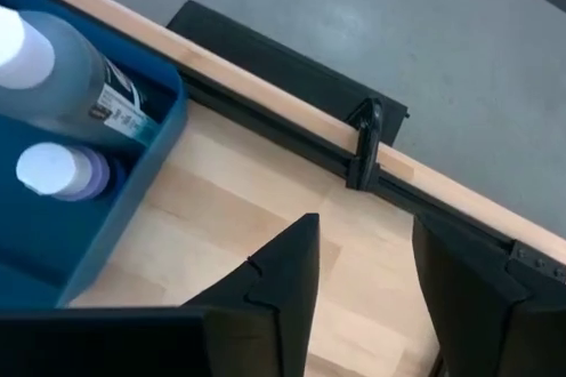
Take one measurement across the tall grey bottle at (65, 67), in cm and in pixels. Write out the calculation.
Actual span ≈ 4.8 cm
Endpoints: (45, 129), (78, 30)
Apparent span = √((78 - 45)² + (129 - 30)²) = 104 px
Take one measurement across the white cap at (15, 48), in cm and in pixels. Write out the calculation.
Actual span ≈ 2.9 cm
Endpoints: (15, 11), (15, 88)
Apparent span = 88 - 11 = 77 px
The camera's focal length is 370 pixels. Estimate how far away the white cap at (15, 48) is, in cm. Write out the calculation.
Depth = focal length × actual span / apparent span = 370 × 2.9 / 77 = 13.9 cm
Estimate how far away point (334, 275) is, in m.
0.312
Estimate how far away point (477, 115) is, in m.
1.280
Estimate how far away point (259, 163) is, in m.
0.310
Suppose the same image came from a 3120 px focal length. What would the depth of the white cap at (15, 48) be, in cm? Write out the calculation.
Depth = focal length × actual span / apparent span = 3120 × 2.9 / 77 = 117.5 cm
